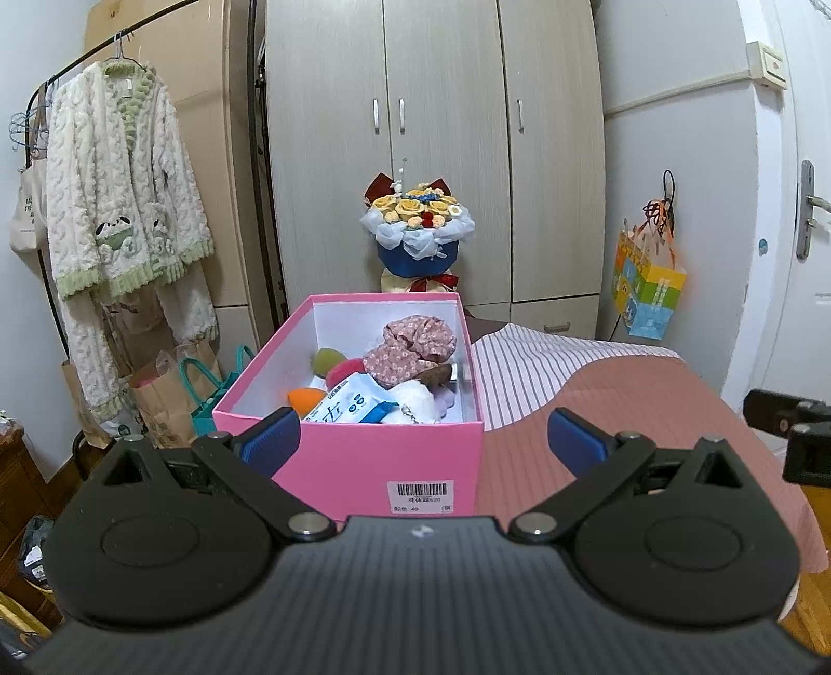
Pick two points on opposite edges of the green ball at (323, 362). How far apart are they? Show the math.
Actual size ≈ 4.4 cm
Edge pixels: (313, 372), (337, 350)
Size in the image = √((337 - 313)² + (372 - 350)²) = 33 px
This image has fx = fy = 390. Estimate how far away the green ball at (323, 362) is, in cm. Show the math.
Depth = focal length × actual size / size in the image = 390 × 4.4 / 33 = 52.0 cm
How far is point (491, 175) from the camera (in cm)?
108.1
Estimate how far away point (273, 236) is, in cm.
116.9
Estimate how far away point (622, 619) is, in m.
0.035
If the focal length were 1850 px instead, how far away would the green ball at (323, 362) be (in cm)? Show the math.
Depth = focal length × actual size / size in the image = 1850 × 4.4 / 33 = 246.7 cm
